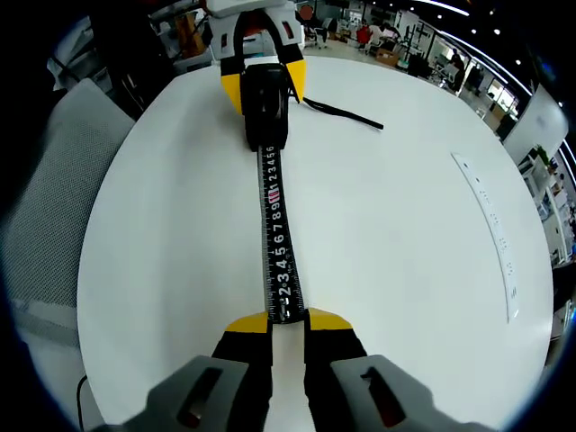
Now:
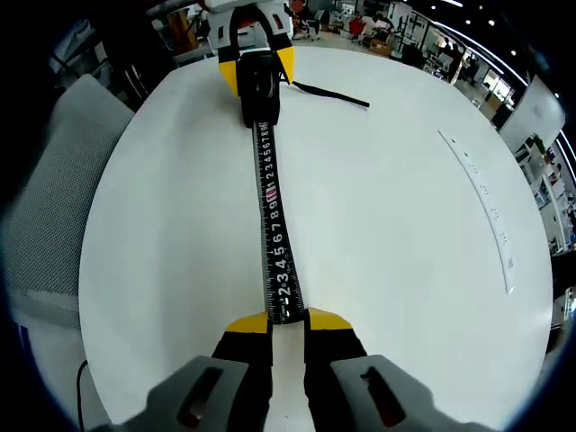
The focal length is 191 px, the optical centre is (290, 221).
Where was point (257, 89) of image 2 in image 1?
[264, 110]
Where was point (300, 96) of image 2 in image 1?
[310, 114]
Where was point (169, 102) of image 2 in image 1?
[171, 111]
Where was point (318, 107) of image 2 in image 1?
[328, 126]
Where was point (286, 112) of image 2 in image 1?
[294, 130]
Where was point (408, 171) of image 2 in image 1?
[420, 199]
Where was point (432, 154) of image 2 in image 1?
[443, 178]
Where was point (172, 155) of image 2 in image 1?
[172, 173]
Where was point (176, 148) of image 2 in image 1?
[177, 165]
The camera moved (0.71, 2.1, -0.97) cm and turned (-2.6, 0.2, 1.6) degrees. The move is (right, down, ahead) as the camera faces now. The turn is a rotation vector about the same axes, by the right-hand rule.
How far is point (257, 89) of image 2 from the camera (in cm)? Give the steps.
Same point in image 1: (264, 110)
Lens distortion: too large to triangulate
Depth by eye ≈ 15.6 cm
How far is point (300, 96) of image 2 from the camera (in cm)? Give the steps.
Same point in image 1: (310, 114)
Lens distortion: too large to triangulate
Depth by eye ≈ 23.7 cm
